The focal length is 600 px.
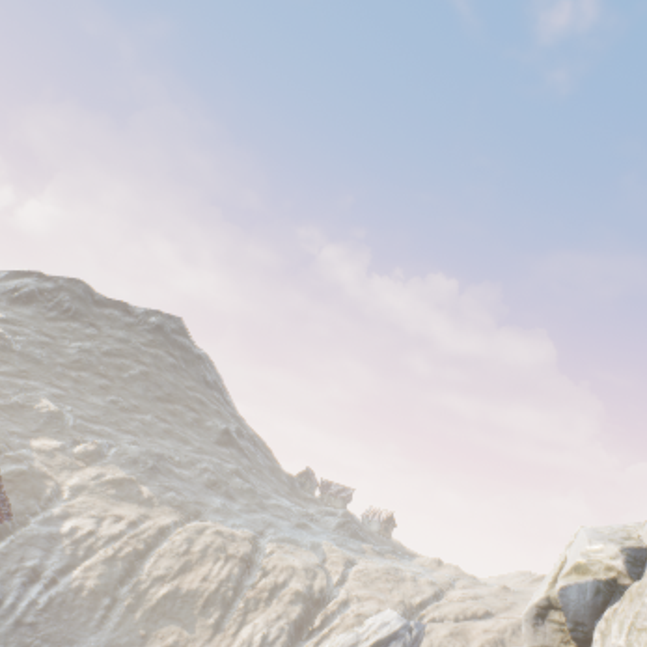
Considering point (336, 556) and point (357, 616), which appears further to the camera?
point (336, 556)

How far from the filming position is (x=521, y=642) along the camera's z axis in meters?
50.7

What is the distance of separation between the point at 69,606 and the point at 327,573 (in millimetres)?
28380

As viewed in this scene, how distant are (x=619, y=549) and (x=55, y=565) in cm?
4291

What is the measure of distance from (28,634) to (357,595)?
29.2 m

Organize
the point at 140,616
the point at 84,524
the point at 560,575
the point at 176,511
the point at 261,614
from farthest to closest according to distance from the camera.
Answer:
the point at 176,511 → the point at 84,524 → the point at 261,614 → the point at 140,616 → the point at 560,575

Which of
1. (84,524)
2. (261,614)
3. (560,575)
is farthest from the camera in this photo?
(84,524)

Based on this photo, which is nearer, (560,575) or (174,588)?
(560,575)

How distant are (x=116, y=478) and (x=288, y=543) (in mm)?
21108

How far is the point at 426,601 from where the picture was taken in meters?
61.1

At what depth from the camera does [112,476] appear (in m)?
70.3

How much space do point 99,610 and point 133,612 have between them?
2.57 metres

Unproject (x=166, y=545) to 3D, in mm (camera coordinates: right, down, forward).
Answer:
(-14871, 21670, 58384)

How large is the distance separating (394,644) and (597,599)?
1542 cm

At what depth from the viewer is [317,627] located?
51.3m

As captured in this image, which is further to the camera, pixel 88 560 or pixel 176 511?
pixel 176 511

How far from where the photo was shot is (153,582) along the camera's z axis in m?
52.2

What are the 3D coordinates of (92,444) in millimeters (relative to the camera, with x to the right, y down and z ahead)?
(-28611, 15477, 76833)

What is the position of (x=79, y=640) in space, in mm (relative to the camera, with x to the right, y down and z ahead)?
(-17335, 22934, 43603)

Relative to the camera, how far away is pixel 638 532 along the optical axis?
3228 centimetres

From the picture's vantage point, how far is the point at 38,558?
49562 mm

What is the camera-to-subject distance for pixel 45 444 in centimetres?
7237

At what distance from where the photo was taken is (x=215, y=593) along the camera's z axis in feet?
173
